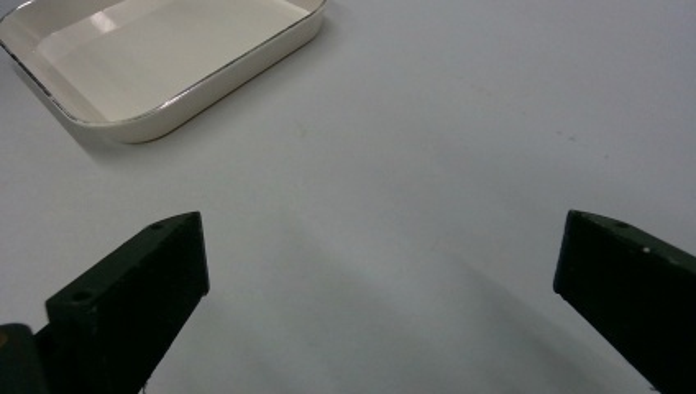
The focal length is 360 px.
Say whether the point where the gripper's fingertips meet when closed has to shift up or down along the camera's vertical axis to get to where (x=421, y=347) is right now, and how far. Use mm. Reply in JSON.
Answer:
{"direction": "down", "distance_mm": 39}

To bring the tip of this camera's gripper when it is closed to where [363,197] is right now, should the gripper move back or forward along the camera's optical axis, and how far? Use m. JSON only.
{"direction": "forward", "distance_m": 0.029}

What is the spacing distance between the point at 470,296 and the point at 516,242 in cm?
2.8

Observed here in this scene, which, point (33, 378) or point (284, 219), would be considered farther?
point (284, 219)

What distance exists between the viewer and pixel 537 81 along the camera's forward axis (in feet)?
0.572

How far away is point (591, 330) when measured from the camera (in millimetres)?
108

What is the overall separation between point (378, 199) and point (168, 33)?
0.569ft

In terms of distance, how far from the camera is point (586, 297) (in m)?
0.079

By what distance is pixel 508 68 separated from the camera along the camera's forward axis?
182mm

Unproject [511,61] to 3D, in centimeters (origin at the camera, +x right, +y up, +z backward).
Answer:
(8.5, 7.0, -18.4)

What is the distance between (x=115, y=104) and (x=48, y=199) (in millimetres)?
57

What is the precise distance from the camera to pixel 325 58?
195 mm

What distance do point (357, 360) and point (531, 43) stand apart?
0.185 metres

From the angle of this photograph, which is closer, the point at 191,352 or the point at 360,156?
the point at 191,352

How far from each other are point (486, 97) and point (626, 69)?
0.074 metres

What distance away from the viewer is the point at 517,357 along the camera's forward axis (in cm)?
10.5

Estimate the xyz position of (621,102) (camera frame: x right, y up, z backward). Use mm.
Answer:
(126, 43, -163)

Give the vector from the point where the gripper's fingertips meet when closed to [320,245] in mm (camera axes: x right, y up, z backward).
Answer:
(-18, -11, -17)

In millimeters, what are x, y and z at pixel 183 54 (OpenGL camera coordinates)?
(-93, 80, -201)

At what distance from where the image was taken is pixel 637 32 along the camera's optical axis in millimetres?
193

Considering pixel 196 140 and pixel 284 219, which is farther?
pixel 196 140

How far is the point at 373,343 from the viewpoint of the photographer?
0.109 metres

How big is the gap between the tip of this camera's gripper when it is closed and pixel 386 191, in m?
0.032

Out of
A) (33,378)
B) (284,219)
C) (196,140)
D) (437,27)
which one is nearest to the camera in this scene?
(33,378)

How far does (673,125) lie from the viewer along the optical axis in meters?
0.153

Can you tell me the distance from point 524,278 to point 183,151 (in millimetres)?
148

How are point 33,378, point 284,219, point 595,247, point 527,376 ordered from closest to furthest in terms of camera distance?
point 33,378 < point 595,247 < point 527,376 < point 284,219
